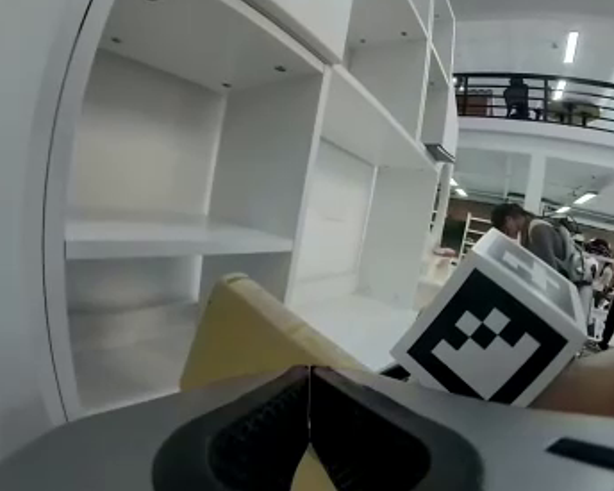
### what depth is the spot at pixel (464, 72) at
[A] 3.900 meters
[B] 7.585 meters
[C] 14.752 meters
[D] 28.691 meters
[A]

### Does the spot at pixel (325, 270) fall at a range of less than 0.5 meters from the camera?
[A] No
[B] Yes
[A]

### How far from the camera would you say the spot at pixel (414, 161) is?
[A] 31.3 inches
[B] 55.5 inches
[A]

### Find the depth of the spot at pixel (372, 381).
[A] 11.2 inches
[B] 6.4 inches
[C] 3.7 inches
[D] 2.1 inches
[C]

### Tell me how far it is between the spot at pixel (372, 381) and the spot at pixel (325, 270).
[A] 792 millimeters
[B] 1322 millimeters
[A]

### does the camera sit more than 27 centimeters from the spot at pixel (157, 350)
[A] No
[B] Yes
[B]

